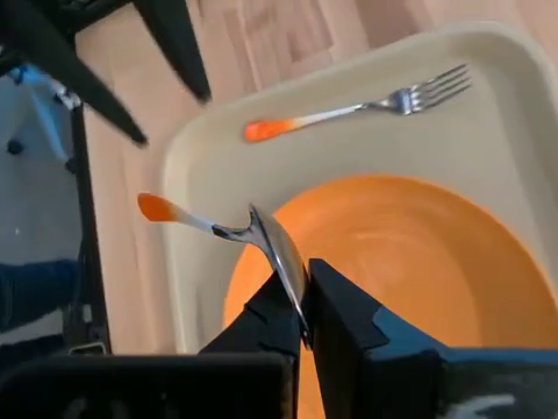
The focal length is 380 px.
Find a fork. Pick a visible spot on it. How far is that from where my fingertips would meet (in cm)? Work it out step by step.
Where the fingertips would meet: at (306, 275), depth: about 10.9 cm
Fork: at (355, 111), depth: about 35.1 cm
Forward = object depth - fingertip depth = 35.1 - 10.9 = 24.2 cm
Right of the fingertips: about 6.9 cm
Down from the fingertips: about -11.2 cm
Distance = sqrt(forward^2 + right^2 + down^2) = sqrt(24.2^2 + 6.9^2 + (-11.2)^2) = 27.5 cm
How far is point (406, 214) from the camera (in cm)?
30.9
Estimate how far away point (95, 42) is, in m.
0.492
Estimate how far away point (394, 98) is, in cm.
33.7
